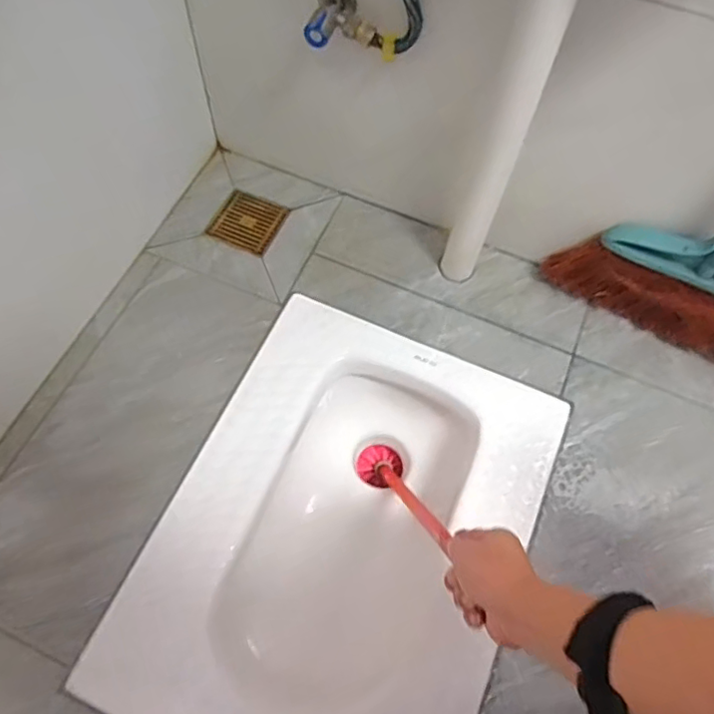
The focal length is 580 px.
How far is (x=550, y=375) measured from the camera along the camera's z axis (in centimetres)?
80.2

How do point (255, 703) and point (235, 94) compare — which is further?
point (235, 94)

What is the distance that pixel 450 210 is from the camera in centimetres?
86.7

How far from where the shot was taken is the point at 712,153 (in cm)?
69.5

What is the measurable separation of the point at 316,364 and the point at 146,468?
25.3 cm

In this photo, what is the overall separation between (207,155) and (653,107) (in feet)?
2.106

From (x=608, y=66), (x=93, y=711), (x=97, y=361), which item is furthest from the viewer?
(x=97, y=361)

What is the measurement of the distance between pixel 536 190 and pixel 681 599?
559 mm

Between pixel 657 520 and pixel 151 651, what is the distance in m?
0.609

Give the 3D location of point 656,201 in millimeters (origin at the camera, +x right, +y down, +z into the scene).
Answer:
(395, -205, 770)

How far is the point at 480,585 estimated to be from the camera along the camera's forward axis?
0.487m

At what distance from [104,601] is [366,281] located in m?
0.531

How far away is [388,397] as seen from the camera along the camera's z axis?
34.88 inches

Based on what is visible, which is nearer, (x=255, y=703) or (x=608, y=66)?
(x=255, y=703)

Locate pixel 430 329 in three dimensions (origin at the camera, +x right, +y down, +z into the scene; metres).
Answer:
(0.106, -0.039, 0.841)

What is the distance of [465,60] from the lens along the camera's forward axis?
0.694 metres

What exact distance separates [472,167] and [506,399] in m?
0.318

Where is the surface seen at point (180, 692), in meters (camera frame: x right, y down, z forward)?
(-0.189, 0.360, 0.626)

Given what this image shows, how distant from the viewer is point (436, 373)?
79.1cm

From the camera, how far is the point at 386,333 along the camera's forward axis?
82.0 cm

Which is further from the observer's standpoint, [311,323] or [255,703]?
[311,323]

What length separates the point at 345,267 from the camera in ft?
2.875

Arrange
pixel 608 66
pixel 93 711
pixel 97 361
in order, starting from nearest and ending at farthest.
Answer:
1. pixel 93 711
2. pixel 608 66
3. pixel 97 361
